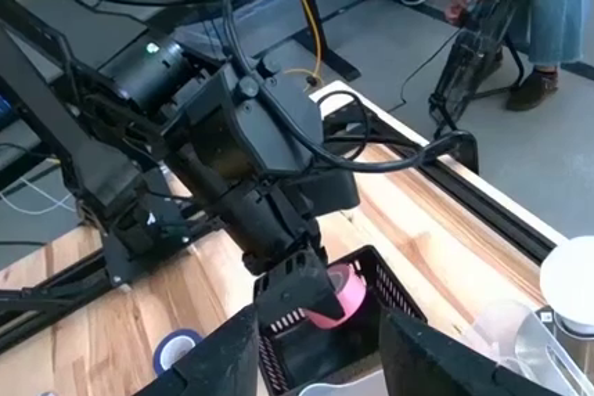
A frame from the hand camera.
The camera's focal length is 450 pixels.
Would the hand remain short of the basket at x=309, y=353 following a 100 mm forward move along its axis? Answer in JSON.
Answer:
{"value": true}
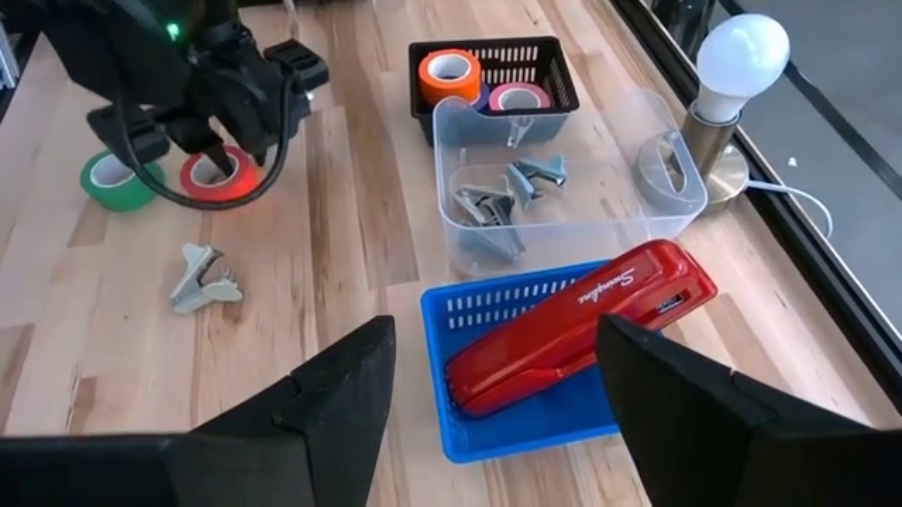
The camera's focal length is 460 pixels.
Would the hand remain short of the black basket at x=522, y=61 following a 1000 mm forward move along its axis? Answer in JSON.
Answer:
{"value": false}
